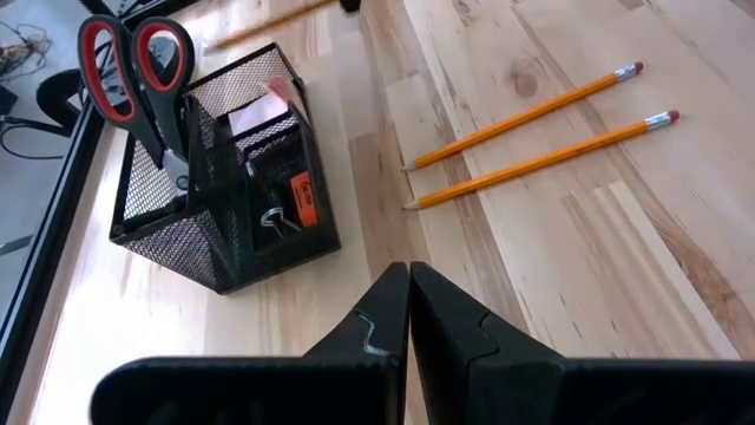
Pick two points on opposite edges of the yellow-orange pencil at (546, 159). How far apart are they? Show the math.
True span ≈ 19.1 cm
Edges: (405, 208), (678, 114)
Apparent span = √((678 - 405)² + (208 - 114)²) = 289 px
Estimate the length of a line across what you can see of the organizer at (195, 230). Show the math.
True span ≈ 13.2 cm
Edges: (185, 108), (255, 281)
Apparent span = √((255 - 185)² + (281 - 108)²) = 187 px
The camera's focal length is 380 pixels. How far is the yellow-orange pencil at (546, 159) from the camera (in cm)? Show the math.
Distance from the camera = focal length × true span / apparent span = 380 × 19.1 / 289 = 25.1 cm
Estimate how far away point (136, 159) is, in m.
0.262
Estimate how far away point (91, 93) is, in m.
0.250
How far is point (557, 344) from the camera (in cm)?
21.1
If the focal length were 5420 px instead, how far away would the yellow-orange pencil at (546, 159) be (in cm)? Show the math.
Distance from the camera = focal length × true span / apparent span = 5420 × 19.1 / 289 = 358.2 cm
